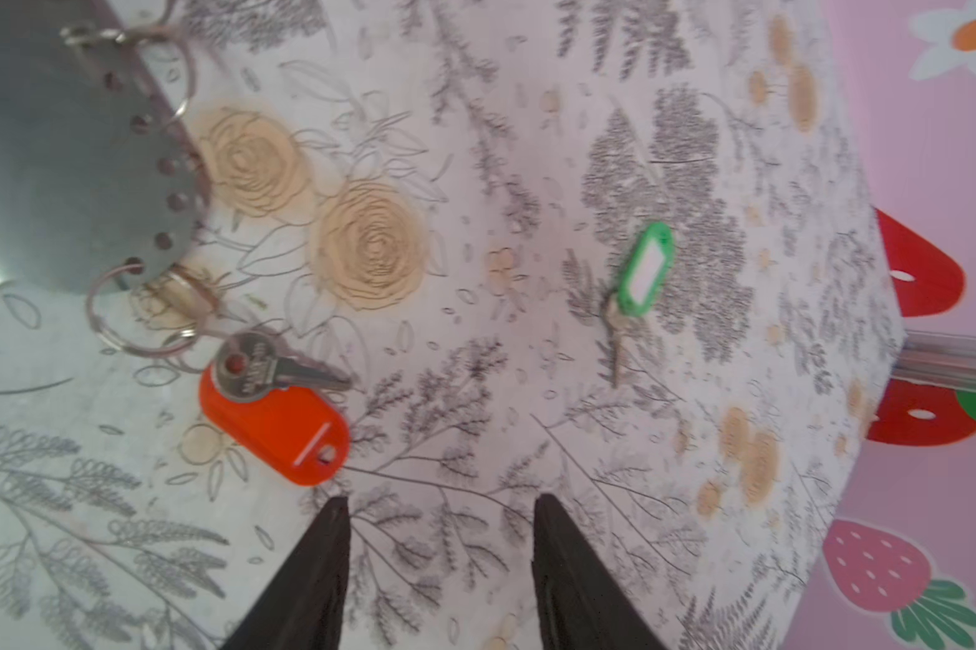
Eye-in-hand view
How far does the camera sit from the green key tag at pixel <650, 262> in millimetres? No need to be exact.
199 millimetres
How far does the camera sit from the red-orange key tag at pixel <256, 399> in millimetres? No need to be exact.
118 millimetres
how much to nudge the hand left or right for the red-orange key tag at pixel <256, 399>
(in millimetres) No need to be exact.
left 51 millimetres
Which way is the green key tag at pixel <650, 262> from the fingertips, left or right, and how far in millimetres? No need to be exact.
right 102 millimetres
